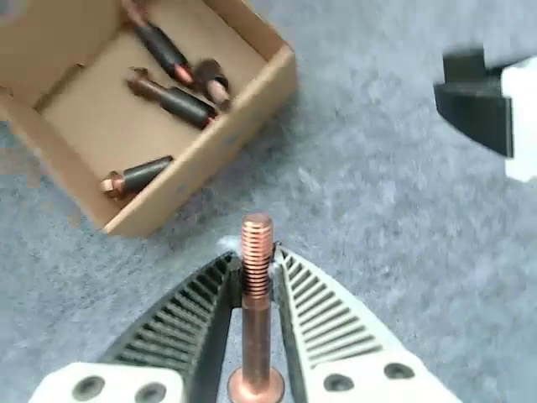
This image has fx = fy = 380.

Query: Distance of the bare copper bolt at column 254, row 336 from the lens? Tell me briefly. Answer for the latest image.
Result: Around 0.13 metres.
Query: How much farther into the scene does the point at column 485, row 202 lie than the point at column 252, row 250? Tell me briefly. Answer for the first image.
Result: Estimated 0.12 metres.
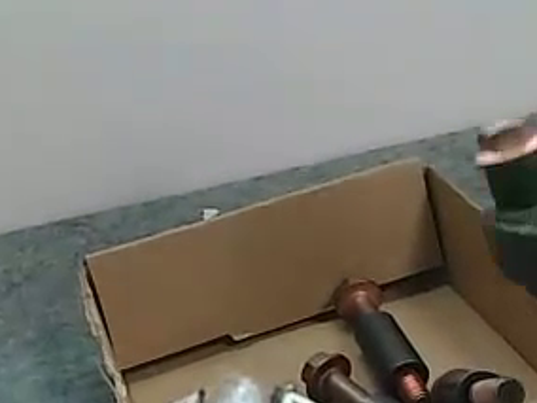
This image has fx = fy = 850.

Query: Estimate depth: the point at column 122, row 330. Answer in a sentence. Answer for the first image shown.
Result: I'd estimate 0.26 metres.
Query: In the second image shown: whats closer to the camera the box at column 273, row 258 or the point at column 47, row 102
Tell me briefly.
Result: the box at column 273, row 258
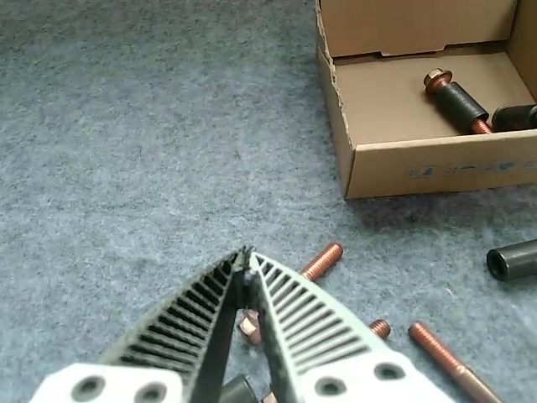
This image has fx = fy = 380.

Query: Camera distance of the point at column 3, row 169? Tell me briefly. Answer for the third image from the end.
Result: 0.29 metres.
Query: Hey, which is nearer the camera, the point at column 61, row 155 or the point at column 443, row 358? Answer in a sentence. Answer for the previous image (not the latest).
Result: The point at column 443, row 358 is in front.
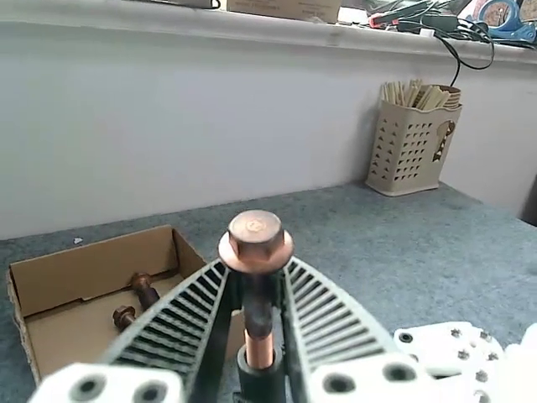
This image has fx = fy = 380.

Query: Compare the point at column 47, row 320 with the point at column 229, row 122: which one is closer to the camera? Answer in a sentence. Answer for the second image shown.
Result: It's the point at column 47, row 320.
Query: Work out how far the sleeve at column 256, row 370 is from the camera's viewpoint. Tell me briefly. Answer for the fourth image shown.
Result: 0.14 metres.
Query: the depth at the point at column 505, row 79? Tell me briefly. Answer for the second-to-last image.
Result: Around 0.29 metres.
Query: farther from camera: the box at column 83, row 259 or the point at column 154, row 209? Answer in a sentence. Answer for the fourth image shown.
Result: The point at column 154, row 209 is farther.
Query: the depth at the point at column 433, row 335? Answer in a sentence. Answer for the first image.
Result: I'd say 0.23 metres.
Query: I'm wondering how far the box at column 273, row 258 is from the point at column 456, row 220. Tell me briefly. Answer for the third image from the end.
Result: Best guess: 0.08 metres.
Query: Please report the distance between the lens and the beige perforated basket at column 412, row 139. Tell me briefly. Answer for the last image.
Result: Roughly 0.64 metres from the viewpoint.
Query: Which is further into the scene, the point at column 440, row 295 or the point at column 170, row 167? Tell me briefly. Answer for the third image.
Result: The point at column 170, row 167.
